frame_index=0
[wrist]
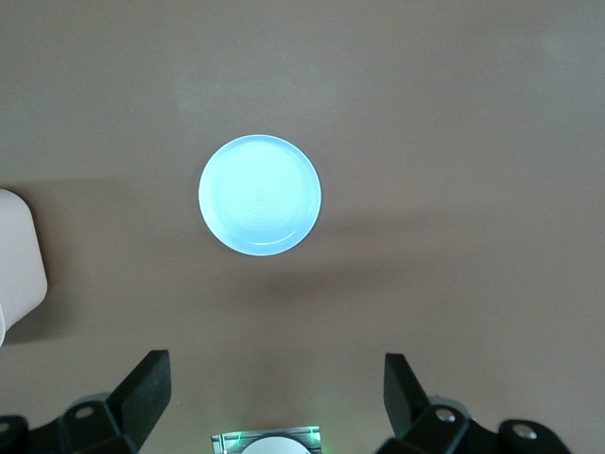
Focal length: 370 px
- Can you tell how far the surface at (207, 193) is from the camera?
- 22.1 in.
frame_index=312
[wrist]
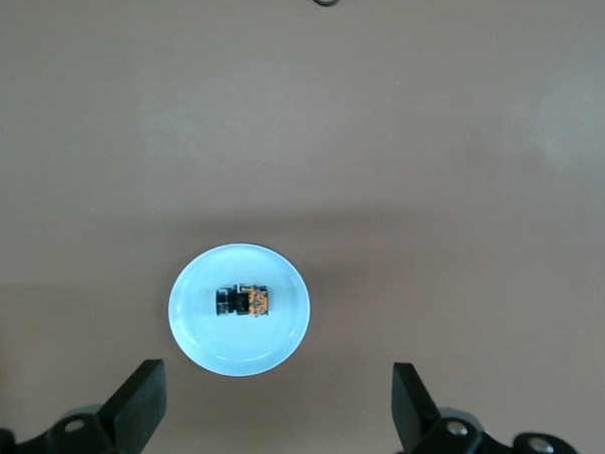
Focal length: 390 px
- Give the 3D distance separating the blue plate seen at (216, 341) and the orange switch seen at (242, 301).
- 3.2 in.
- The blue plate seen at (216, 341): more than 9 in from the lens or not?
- Yes.
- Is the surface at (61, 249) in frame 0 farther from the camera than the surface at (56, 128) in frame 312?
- Yes.
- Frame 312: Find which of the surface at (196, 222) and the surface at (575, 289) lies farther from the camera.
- The surface at (575, 289).
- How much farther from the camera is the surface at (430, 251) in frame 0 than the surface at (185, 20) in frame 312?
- 5.3 in.
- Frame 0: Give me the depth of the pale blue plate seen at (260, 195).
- 22.4 in.
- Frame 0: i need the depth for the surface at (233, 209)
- 22.5 in.
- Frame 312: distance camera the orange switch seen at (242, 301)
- 19.7 in.
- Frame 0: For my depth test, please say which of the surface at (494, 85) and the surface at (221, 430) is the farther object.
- The surface at (221, 430).
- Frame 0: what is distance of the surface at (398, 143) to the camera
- 22.3 in.
